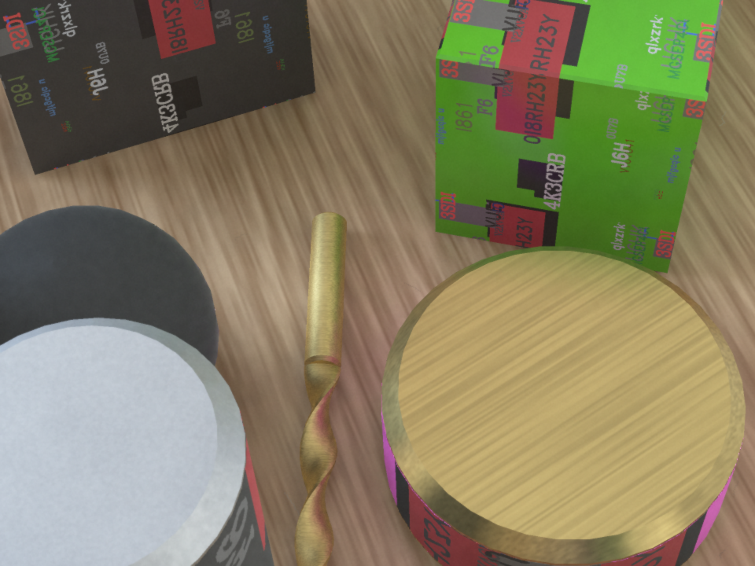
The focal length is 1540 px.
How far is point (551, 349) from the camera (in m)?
0.36
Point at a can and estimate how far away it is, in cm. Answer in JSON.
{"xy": [560, 414], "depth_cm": 35.5}
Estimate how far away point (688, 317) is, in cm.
36.8
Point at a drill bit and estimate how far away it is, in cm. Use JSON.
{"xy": [321, 384], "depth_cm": 39.3}
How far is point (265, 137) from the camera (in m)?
0.45
